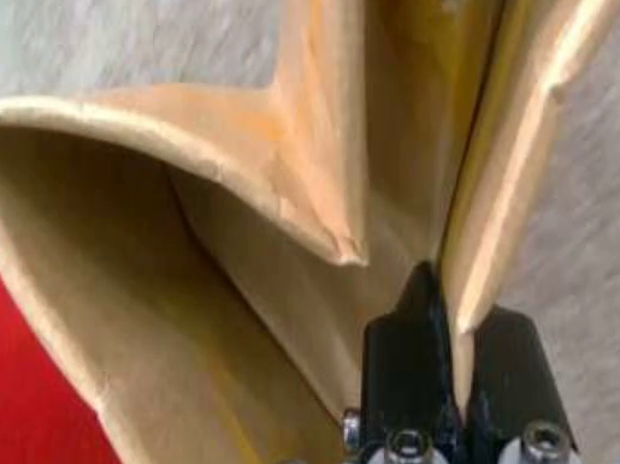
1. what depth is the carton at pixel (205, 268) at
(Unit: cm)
about 14.7 cm
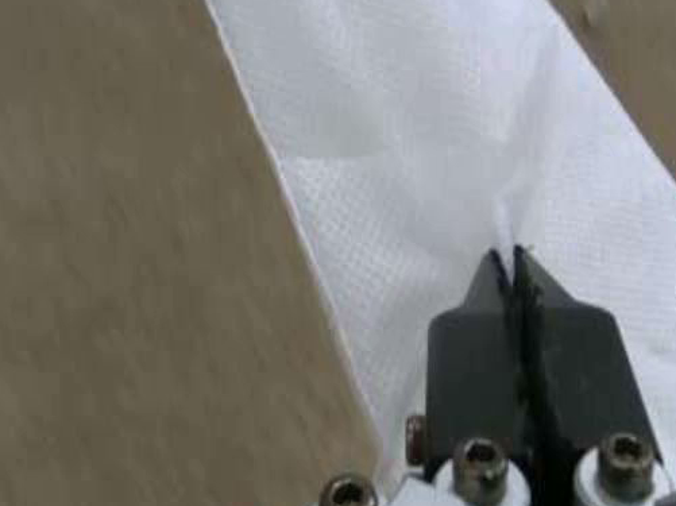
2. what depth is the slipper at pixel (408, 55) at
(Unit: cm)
about 15.8 cm
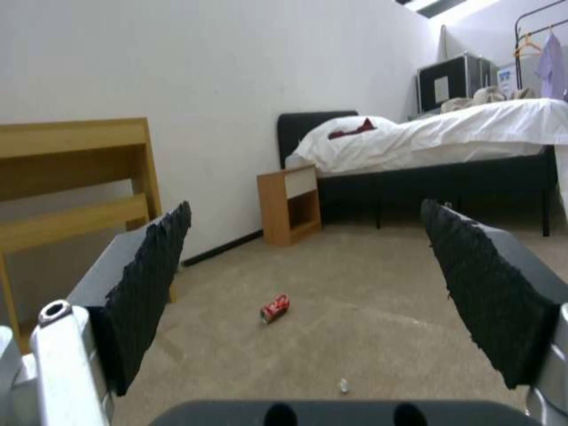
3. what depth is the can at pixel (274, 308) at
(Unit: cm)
about 125.7 cm
